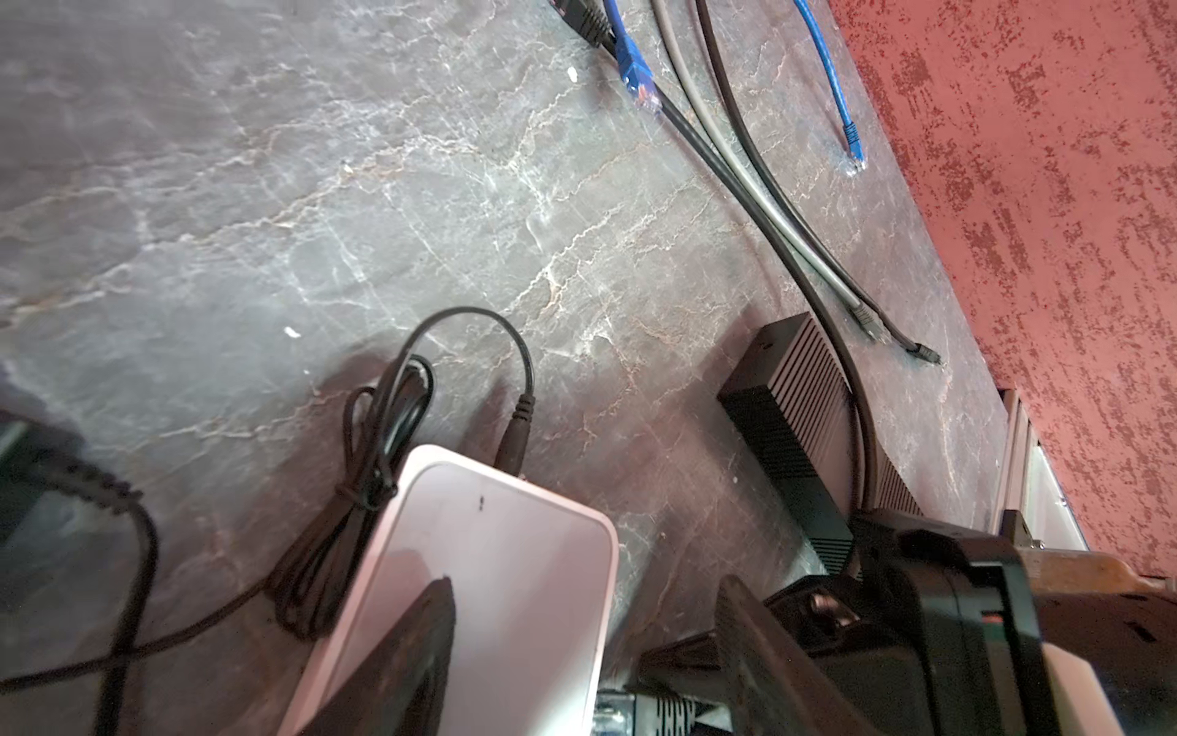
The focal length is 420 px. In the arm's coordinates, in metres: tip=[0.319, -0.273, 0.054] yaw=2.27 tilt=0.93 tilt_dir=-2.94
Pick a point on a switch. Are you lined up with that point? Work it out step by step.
Switch: at (509, 574)
Spot straight below the gripper: (538, 591)
Error right in the image ≈ -0.009 m
Error up in the image ≈ 0.005 m
Image right, in the arm's axes = (cos(yaw), sin(yaw)) = (cos(2.27), sin(2.27)) = (-0.644, 0.765)
Image up, in the arm's axes = (-sin(yaw), cos(yaw)) = (-0.765, -0.644)
Move = error right · image right + error up · image up = -0.009 · (-0.644, 0.765) + 0.005 · (-0.765, -0.644) = (0.002, -0.010) m
Target = tip + move = (0.319, -0.273) + (0.002, -0.010) = (0.321, -0.283) m
Distance to move = √(0.002² + (-0.010)²) = 0.010 m
Lined up (within 0.02 m)? 0.010 < 0.02, so yes
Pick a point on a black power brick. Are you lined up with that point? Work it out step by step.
Black power brick: at (796, 408)
Spot straight below the gripper: (538, 591)
Error right in the image ≈ 0.132 m
Error up in the image ≈ 0.061 m
Image right, in the arm's axes = (cos(yaw), sin(yaw)) = (cos(2.27), sin(2.27)) = (-0.644, 0.765)
Image up, in the arm's axes = (-sin(yaw), cos(yaw)) = (-0.765, -0.644)
Move = error right · image right + error up · image up = 0.132 · (-0.644, 0.765) + 0.061 · (-0.765, -0.644) = (-0.132, 0.062) m
Target = tip + move = (0.319, -0.273) + (-0.132, 0.062) = (0.187, -0.211) m
Distance to move = √((-0.132)² + 0.062²) = 0.146 m
Lined up (within 0.02 m)? 0.146 ≥ 0.02, so no
